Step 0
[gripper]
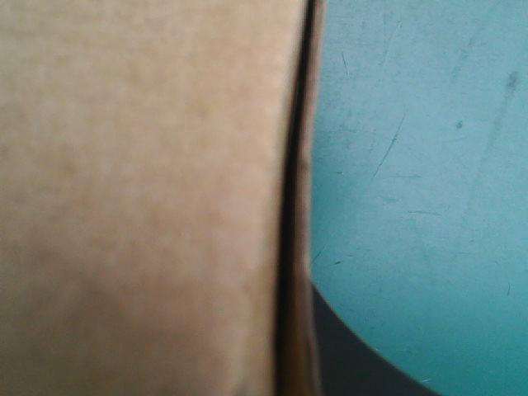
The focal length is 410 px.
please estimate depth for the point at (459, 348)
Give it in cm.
The depth of the point at (459, 348) is 25.0 cm.
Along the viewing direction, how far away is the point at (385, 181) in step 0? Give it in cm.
Measured from the camera, the point at (385, 181) in step 0 is 24.4 cm away.
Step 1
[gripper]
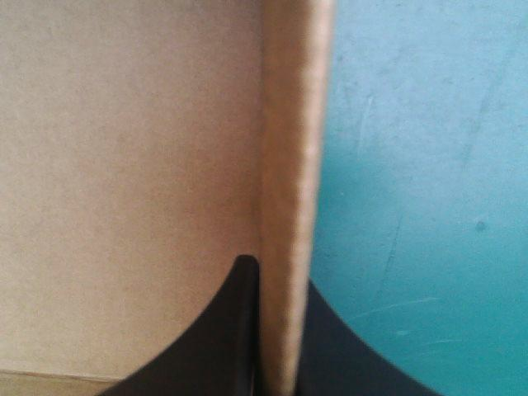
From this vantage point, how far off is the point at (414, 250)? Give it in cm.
In this image, the depth of the point at (414, 250) is roughly 16.7 cm.
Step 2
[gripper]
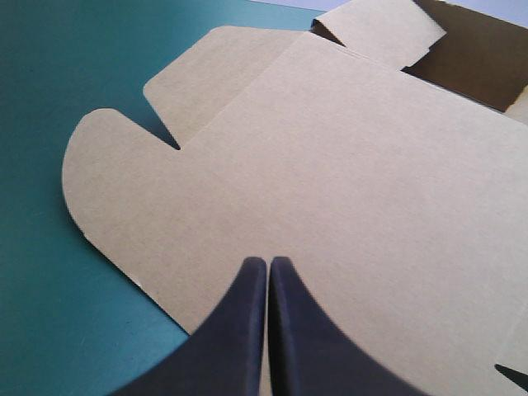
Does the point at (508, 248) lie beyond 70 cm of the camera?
No
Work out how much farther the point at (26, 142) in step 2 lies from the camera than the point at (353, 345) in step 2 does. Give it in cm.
The distance from the camera to the point at (26, 142) in step 2 minus the distance to the point at (353, 345) in step 2 comes out to 31.2 cm.
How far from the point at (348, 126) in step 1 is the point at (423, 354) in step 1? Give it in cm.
In the real scene, the point at (423, 354) in step 1 and the point at (348, 126) in step 1 are separated by 10.7 cm, point to point.
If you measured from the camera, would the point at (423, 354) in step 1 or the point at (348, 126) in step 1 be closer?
Out of the point at (423, 354) in step 1 and the point at (348, 126) in step 1, closest to the camera is the point at (348, 126) in step 1.
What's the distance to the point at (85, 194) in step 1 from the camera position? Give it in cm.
The z-distance from the camera to the point at (85, 194) in step 1 is 16.4 cm.
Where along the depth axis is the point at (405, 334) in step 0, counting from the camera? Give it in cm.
Along the camera's viewing axis, the point at (405, 334) in step 0 is 25.2 cm out.
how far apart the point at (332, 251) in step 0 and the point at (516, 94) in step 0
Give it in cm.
The point at (332, 251) in step 0 and the point at (516, 94) in step 0 are 13.8 cm apart.
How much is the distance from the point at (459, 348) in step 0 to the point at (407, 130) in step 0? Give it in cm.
The point at (459, 348) in step 0 and the point at (407, 130) in step 0 are 13.7 cm apart.
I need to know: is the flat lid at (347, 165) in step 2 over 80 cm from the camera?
No
